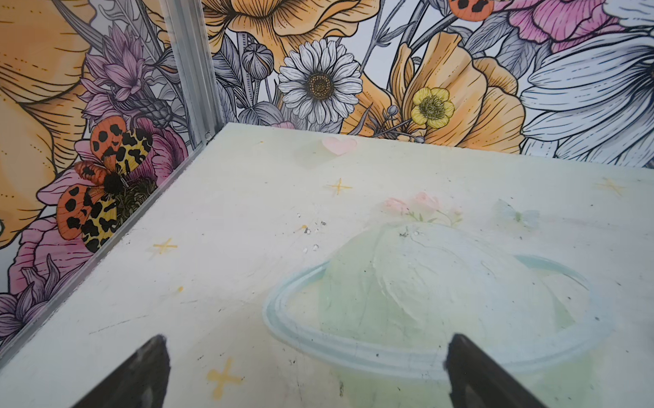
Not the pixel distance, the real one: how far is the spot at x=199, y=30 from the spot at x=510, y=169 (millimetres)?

465 millimetres.

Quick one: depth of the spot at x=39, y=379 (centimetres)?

18.1 centimetres.

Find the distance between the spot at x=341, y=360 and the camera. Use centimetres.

20.3 centimetres.

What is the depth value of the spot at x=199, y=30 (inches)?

15.6 inches.

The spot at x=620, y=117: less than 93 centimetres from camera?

Yes.

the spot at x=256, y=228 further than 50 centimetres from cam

No.

